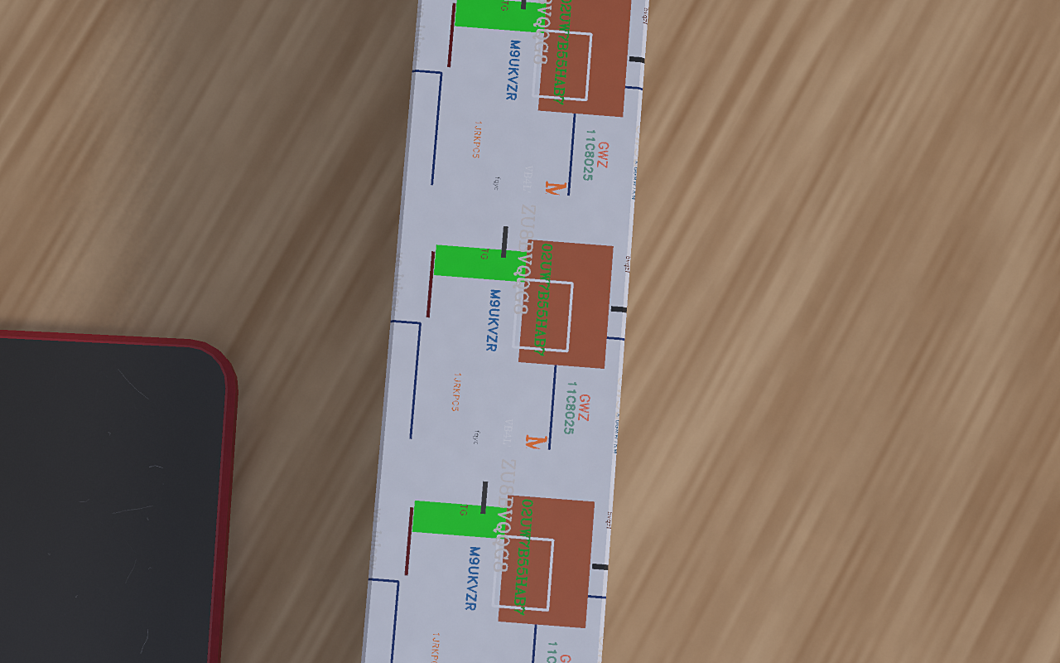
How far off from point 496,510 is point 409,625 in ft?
0.092

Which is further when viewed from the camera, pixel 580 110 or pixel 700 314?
pixel 700 314

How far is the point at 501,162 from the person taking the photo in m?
0.438

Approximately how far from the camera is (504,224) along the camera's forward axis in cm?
43.6

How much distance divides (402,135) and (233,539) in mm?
97

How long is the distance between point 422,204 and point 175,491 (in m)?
0.085

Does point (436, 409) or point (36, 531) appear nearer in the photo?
point (436, 409)

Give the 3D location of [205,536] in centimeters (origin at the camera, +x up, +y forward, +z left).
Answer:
(-4.4, 46.2, 6.9)

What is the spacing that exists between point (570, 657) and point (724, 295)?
9.6 cm

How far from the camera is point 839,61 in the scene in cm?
48.5

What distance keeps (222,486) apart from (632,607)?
0.092 meters

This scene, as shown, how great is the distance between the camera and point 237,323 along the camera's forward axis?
0.476 meters

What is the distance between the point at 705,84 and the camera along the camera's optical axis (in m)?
0.484

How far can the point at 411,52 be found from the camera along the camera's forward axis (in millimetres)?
485

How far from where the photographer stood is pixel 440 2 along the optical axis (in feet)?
1.449

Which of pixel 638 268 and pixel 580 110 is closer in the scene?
pixel 580 110

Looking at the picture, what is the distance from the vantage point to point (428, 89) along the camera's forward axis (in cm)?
43.9

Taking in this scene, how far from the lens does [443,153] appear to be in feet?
1.436

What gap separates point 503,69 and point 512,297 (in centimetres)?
4.7

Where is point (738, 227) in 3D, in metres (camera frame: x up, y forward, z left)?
(0.023, 0.480, -0.046)

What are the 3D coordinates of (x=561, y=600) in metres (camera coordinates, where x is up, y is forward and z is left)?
(-0.053, 0.426, -0.006)
